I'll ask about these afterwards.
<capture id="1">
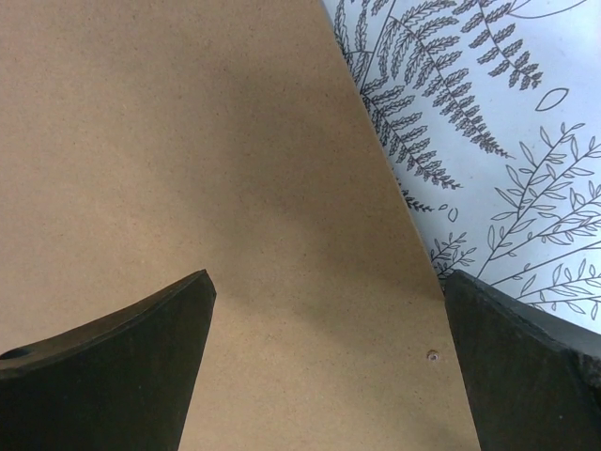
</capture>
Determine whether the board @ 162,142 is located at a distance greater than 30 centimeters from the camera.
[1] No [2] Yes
1
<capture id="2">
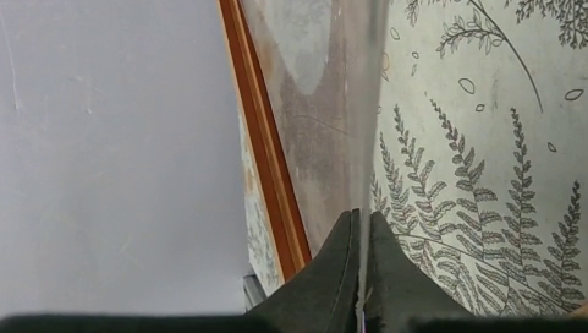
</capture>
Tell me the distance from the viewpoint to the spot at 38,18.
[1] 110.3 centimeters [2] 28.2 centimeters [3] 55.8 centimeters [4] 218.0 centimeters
3
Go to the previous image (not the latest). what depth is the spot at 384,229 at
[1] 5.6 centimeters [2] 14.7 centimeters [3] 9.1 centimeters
2
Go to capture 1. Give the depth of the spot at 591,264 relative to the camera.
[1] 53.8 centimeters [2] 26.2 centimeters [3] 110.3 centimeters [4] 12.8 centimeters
4
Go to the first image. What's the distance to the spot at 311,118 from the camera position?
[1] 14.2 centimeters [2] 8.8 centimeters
1
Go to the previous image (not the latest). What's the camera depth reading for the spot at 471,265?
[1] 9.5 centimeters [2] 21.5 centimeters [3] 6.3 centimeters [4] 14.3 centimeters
4
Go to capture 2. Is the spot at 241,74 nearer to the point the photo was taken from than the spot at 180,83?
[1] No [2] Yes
2
